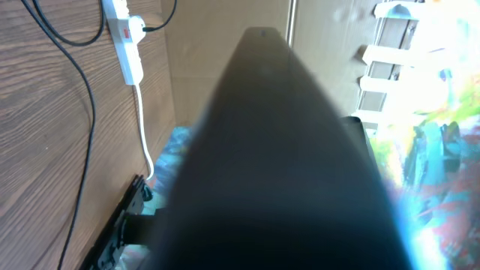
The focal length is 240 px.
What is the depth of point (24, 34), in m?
0.30
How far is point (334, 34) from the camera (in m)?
0.83
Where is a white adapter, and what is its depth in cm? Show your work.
Position in the image: (125, 25)
Opposite edges: (114, 44), (144, 35)
Size in pixels = sqrt((144 - 114)^2 + (44 - 35)^2) = 31 px
Real size: about 6.8 cm
Depth = focal length * real size / size in pixels = 240 * 6.8 / 31 = 52.6 cm
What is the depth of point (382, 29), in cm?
81.5
